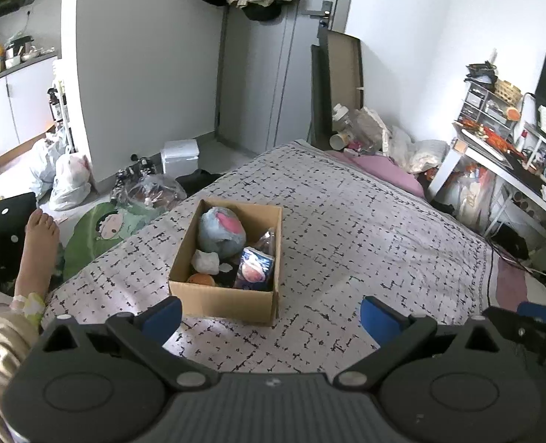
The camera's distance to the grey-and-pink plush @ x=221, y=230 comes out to 18.0 inches.
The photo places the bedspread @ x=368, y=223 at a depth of 25.1 inches.
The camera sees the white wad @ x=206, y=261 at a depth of 17.1 inches.
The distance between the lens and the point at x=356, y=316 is 17.2 inches.
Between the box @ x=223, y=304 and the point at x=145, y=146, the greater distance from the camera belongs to the point at x=145, y=146.
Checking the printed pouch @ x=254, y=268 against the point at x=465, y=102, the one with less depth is the printed pouch @ x=254, y=268.
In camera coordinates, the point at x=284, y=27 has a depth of 46.8 inches.
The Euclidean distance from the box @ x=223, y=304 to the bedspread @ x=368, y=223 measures 16.4 inches.
